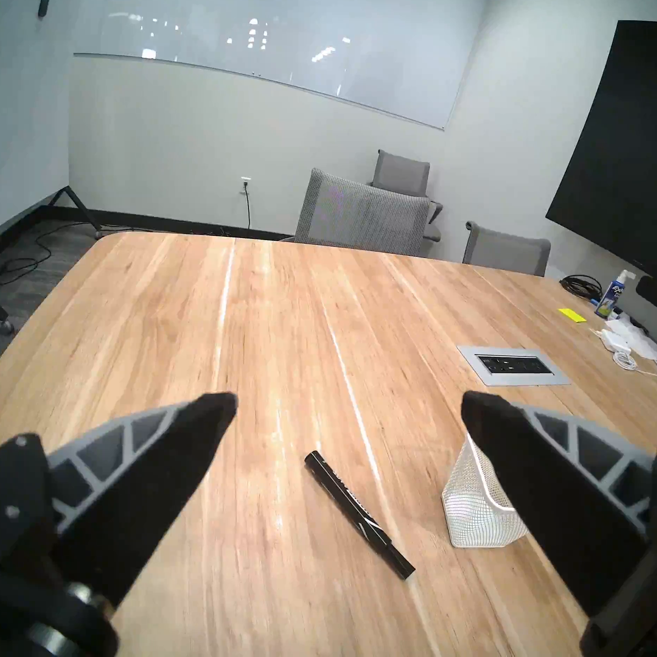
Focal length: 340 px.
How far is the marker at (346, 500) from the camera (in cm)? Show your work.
Physical size ≈ 16.2 cm
Edge pixels: (308, 455), (409, 575)
Apparent size = √((409 - 308)² + (575 - 455)²) = 157 px
Distance = focal length · physical size / apparent size = 340 · 16.2 / 157 = 35.1 cm
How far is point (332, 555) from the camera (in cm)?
31.1
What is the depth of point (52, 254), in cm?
192.8
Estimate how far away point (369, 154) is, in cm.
257.6
